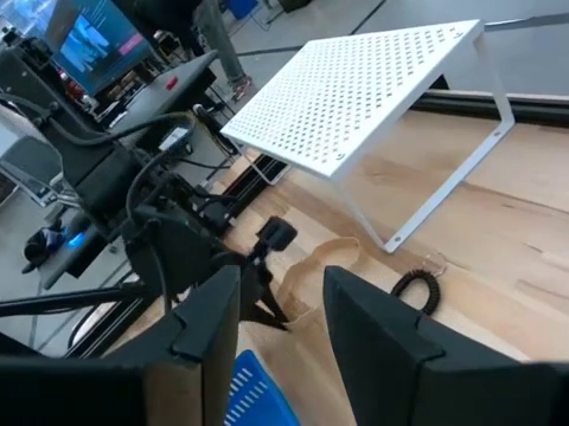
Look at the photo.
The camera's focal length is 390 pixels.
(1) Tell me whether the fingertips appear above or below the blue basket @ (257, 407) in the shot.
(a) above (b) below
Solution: a
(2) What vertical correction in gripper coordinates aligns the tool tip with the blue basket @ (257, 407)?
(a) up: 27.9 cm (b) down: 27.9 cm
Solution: b
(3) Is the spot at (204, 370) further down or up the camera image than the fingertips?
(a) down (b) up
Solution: a
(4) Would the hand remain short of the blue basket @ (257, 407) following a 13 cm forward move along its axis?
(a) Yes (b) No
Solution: a
